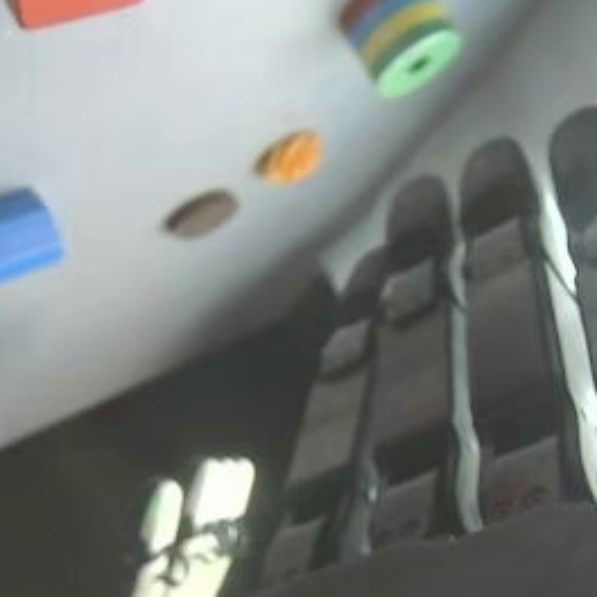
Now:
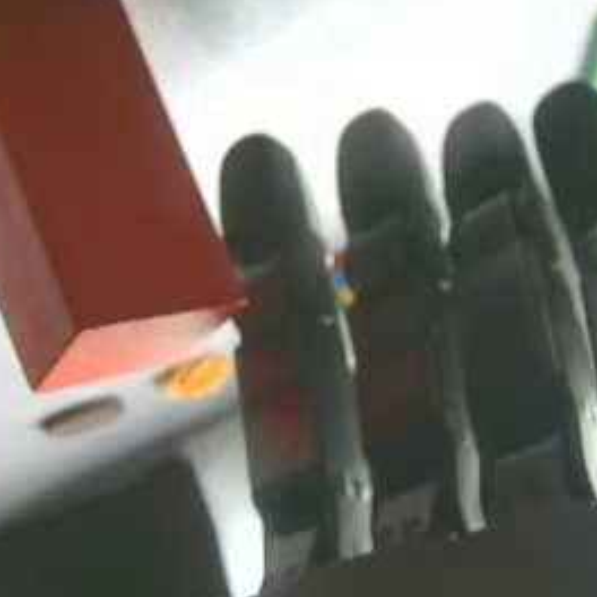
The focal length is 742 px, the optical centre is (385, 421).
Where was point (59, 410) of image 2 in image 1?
[177, 208]
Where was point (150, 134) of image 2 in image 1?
out of view
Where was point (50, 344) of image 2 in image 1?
out of view
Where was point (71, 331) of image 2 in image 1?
out of view
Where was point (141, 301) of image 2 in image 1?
out of view
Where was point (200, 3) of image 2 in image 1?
out of view
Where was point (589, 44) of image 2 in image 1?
out of view
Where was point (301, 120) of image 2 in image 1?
out of view
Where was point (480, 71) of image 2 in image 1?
out of view
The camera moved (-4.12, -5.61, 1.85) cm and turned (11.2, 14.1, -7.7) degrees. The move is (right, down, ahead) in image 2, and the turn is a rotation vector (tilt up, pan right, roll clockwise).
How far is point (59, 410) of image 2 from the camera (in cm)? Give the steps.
Match in image 1: (177, 208)
Lens distortion: small
Corrected for the turn = (177, 208) rotated by (-11.2, -14.1, 7.7) degrees = (-1, 306)
Shift in y = 306 - 410 = -104 px
Pixels from centre = 306 - 421 = -115 px
Depth = (focal length * move down - pixels from centre * move ahead) / shift = (742 * (-5.61) - (-115) * 1.85) / (-104) = (-4162.62 - (-212.75)) / (-104) = -3949.87 / (-104) = 38.0 cm
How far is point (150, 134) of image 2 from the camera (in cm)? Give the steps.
Match in image 1: out of view, so can't triangulate
Depth ≈ 11.7 cm
